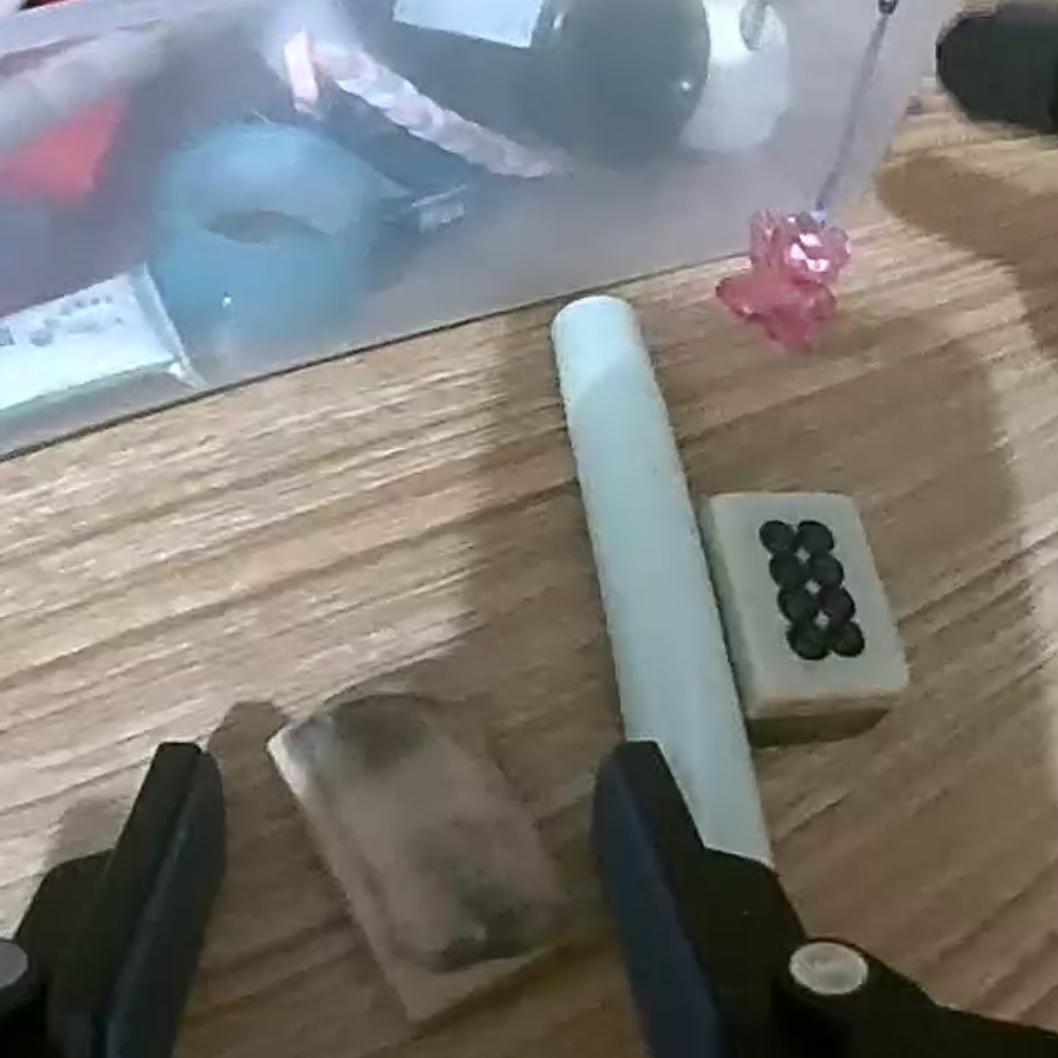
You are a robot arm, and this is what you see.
1. Turned a quarter turn clockwise, would the pink charm sit above the smudged grey eraser in the picture?
No
2. Suppose someone mistakenly exchanged the positions of the smudged grey eraser and the mahjong tile at (809, 621). Would the mahjong tile at (809, 621) end up on the left or right of the smudged grey eraser from this camera's view?
Left
3. Once the photo is flipped top to bottom, which side of the frame holds the pink charm, right or left?
Right
4. If you crop this photo a little at a time from the top edge, which of the mahjong tile at (809, 621) or the pink charm gets cut off first?
The pink charm
5. Reading the picture upward from its lower edge, which comes last, the smudged grey eraser or the pink charm?
The pink charm
6. If depth keying removed only the more distant of the pink charm and the smudged grey eraser, would the smudged grey eraser stay in the picture?
Yes
